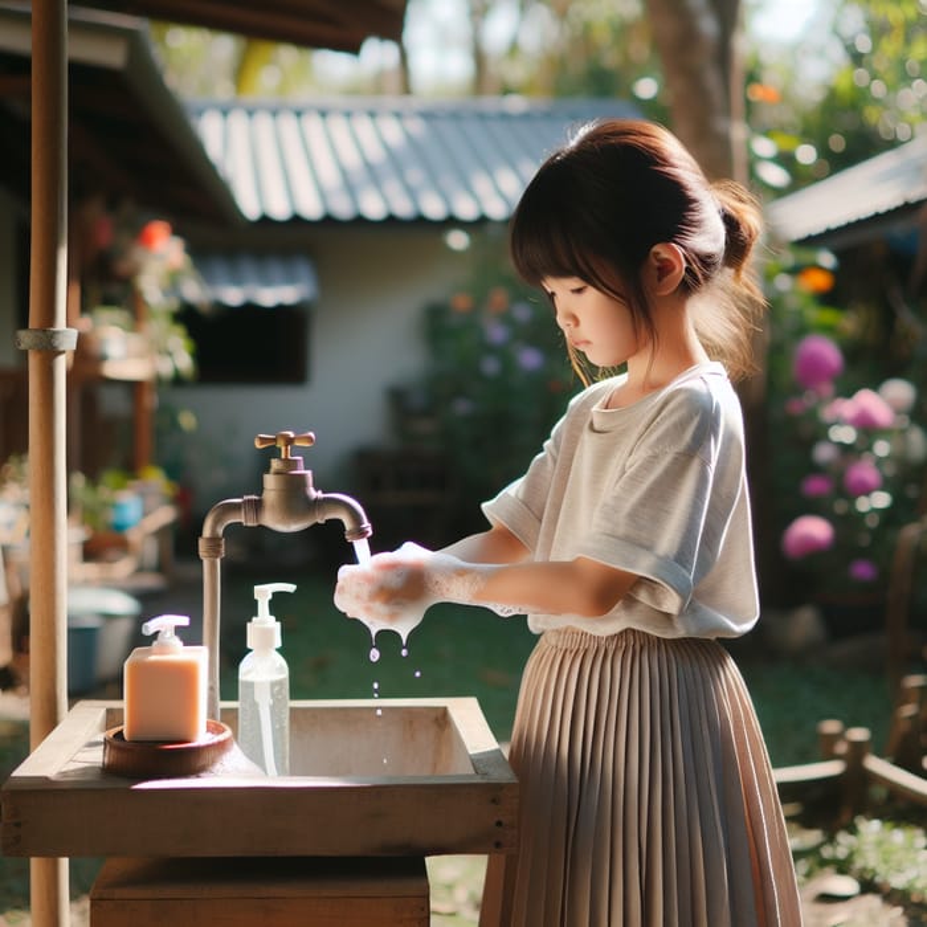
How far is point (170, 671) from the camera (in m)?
1.615
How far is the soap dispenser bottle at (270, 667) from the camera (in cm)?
184.7
